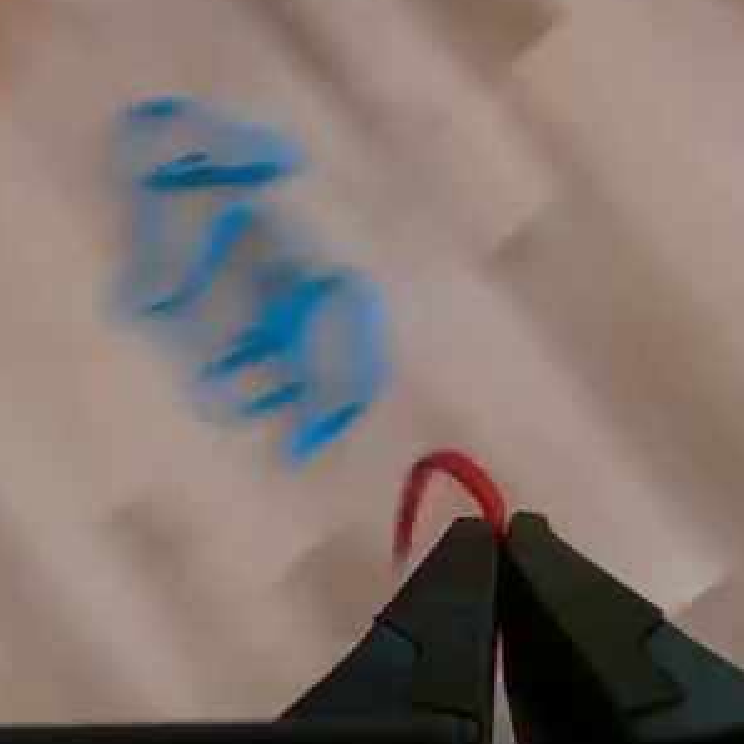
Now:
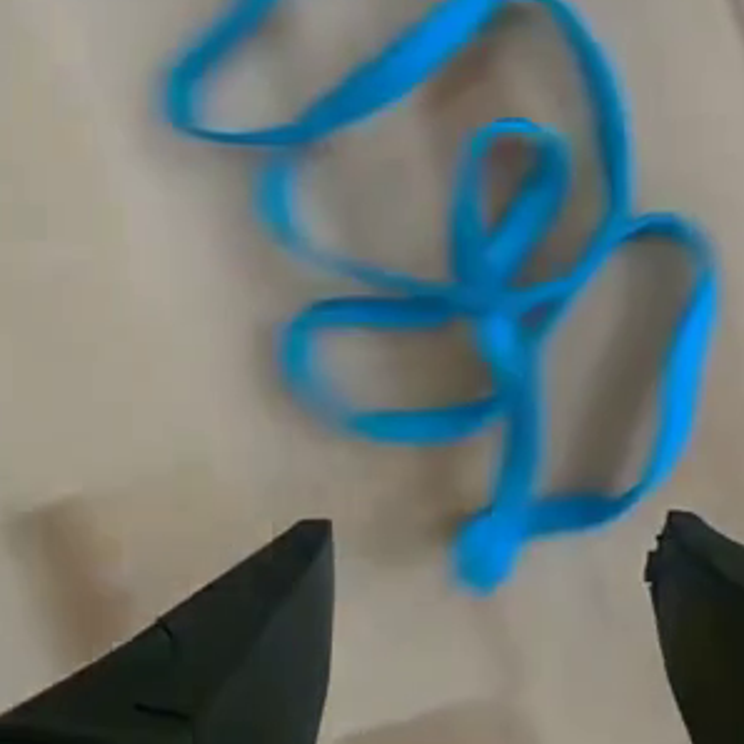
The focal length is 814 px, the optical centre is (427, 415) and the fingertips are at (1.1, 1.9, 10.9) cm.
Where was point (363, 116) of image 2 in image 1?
[200, 282]
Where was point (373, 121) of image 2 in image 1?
[209, 283]
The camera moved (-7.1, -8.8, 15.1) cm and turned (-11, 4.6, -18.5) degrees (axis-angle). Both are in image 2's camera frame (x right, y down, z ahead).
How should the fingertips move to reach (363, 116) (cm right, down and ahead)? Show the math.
In image 1: (200, 282)
Lens distortion: small
Corrected for the turn = (200, 282) rotated by (11, -4.6, 18.5) degrees = (198, 28)
Shift in x = 198 − 363 = -165 px
Pixels from centre = 198 − 427 = -229 px
Depth = (focal length × move right − pixels from centre × move ahead) ÷ shift = (814 × (-7.1) − (-229) × 15.1) ÷ (-165) = (-5779.4 − (-3457.9)) ÷ (-165) = -2321.5 ÷ (-165) = 14.1 cm
Right of the camera = (x − centre x) × depth ÷ focal length = (363 − 427) × 14.1 ÷ 814 = -1.1 cm
Down from the camera = (y − centre y) × depth ÷ focal length = (116 − 415) × 14.1 ÷ 814 = -5.2 cm
Offset = (right, down, depth) − fingertips = (-1.1, -5.2, 14.1) − (1.1, 1.9, 10.9) = (-2.2, -7.1, 3.2) cm
Between the fingers? no
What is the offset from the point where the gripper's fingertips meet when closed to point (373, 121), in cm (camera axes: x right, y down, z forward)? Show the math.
In image 1: (209, 283)
Lens distortion: small
Corrected for the turn = (209, 283) rotated by (11, -4.6, 18.5) degrees = (207, 32)
Shift in x = 207 − 373 = -166 px
Pixels from centre = 207 − 427 = -220 px
Depth = (focal length × move right − pixels from centre × move ahead) ÷ shift = (814 × (-7.1) − (-220) × 15.1) ÷ (-166) = (-5779.4 − (-3322)) ÷ (-166) = -2457.4 ÷ (-166) = 14.8 cm
Right of the camera = (x − centre x) × depth ÷ focal length = (373 − 427) × 14.8 ÷ 814 = -1.0 cm
Down from the camera = (y − centre y) × depth ÷ focal length = (121 − 415) × 14.8 ÷ 814 = -5.3 cm
Offset = (right, down, depth) − fingertips = (-1.0, -5.3, 14.8) − (1.1, 1.9, 10.9) = (-2.1, -7.2, 3.9) cm
Between the fingers? no
